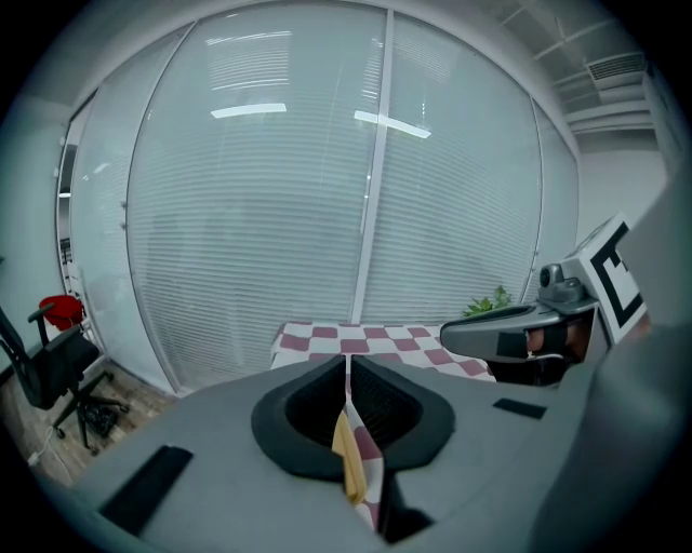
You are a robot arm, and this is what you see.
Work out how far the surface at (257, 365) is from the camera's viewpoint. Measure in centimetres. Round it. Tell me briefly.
Estimated at 62cm.
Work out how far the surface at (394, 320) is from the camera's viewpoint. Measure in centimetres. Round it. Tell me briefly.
Estimated at 65cm.
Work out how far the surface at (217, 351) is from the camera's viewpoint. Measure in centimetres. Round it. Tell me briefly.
Estimated at 58cm.
